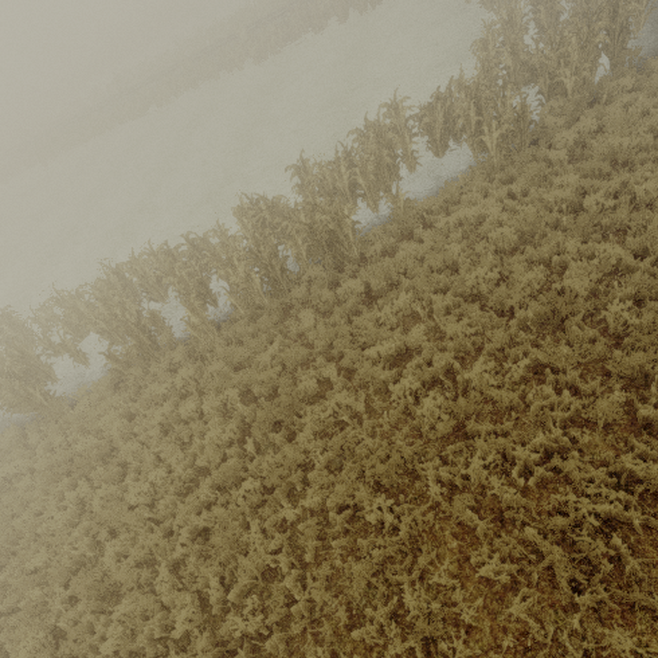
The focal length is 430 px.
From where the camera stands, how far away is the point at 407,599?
568 centimetres

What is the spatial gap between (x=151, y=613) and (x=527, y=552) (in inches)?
251

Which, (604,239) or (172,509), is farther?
(604,239)

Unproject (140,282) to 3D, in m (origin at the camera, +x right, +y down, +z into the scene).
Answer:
(-6.11, -1.46, 13.53)

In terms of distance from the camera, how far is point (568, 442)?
6.81 metres

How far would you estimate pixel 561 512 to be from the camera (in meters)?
6.39

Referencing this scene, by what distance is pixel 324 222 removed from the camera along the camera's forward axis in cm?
1102

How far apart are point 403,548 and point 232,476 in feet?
11.8

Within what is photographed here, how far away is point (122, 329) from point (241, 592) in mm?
8113

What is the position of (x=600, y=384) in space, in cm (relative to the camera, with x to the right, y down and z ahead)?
(446, 96, 750)

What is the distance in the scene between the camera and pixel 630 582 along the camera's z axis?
5618mm

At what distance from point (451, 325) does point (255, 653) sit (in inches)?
262

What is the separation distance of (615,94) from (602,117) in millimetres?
1016

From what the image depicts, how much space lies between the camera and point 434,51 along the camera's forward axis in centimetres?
2014

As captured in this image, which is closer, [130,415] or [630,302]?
[630,302]

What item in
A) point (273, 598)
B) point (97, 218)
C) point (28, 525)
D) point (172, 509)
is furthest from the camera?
point (97, 218)

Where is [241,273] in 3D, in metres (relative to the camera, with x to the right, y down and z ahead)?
(-2.36, -1.43, 11.35)

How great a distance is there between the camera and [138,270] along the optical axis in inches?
539

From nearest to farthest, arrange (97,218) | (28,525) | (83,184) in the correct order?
(28,525) < (97,218) < (83,184)

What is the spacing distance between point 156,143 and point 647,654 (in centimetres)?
3234

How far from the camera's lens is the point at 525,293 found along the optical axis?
342 inches

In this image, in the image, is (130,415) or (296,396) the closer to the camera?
(296,396)

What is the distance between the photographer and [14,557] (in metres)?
8.36
